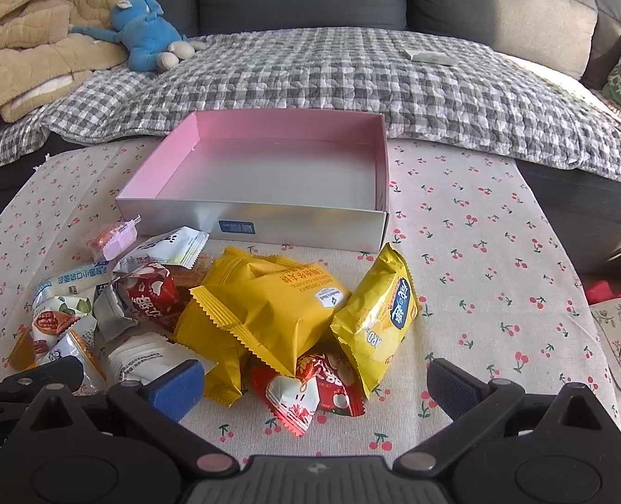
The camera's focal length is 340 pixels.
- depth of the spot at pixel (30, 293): 28 cm.
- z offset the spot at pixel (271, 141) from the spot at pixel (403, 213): 10 cm.
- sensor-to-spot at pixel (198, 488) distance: 5 cm.
